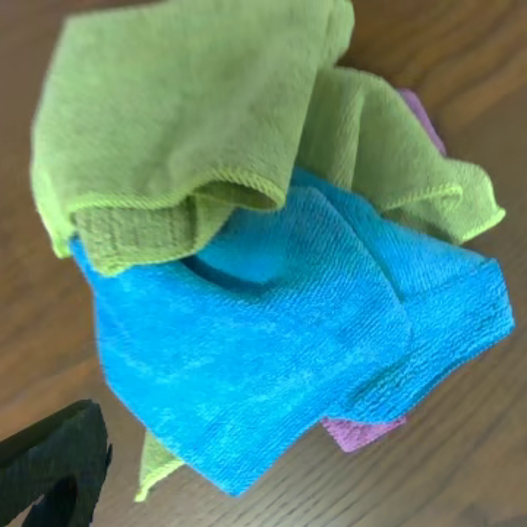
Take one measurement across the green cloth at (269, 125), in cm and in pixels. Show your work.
Physical size ≈ 17.2 cm
Edges: (33, 147), (409, 112)
Size in pixels = sqrt((409 - 33)^2 + (147 - 112)^2) = 378 px
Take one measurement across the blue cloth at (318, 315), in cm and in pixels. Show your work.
Physical size ≈ 19.5 cm
Edges: (109, 382), (493, 260)
Size in pixels = sqrt((493 - 109)^2 + (382 - 260)^2) = 403 px
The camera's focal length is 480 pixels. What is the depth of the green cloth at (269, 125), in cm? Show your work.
Depth = focal length * physical size / size in pixels = 480 * 17.2 / 378 = 21.8 cm
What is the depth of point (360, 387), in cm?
23.5
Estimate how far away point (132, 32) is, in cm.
22.3
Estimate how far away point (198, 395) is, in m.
0.222
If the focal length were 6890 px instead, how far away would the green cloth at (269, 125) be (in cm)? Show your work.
Depth = focal length * physical size / size in pixels = 6890 * 17.2 / 378 = 313.5 cm
